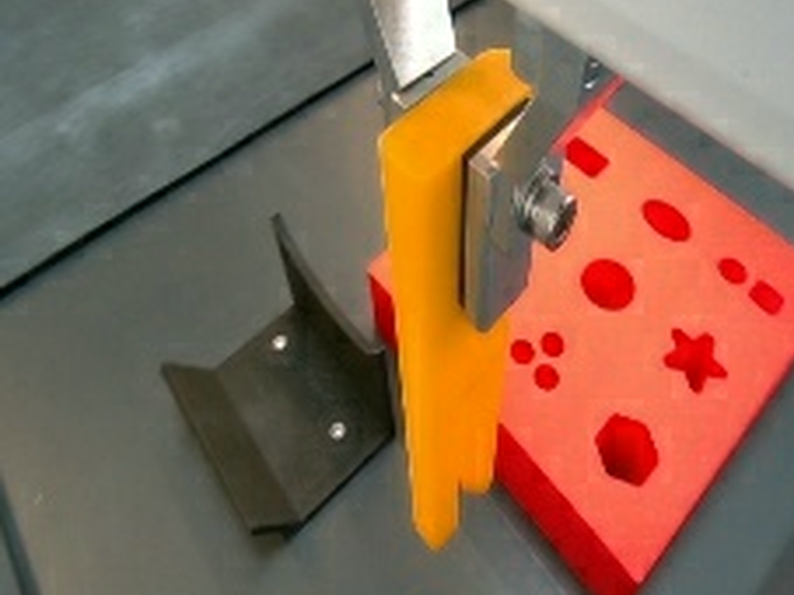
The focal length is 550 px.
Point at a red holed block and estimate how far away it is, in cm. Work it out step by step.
Position in the image: (645, 348)
Edges: (515, 494), (718, 196)
Apparent span = √((718 − 515)² + (494 − 196)²) = 361 px
Actual span ≈ 23.0 cm
Distance = focal length × actual span ÷ apparent span = 550 × 23.0 ÷ 361 = 35.0 cm
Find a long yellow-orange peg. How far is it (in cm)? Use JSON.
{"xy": [452, 376], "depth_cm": 17.1}
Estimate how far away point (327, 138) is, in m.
0.52
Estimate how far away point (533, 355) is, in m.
0.34
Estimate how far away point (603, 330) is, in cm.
35.0
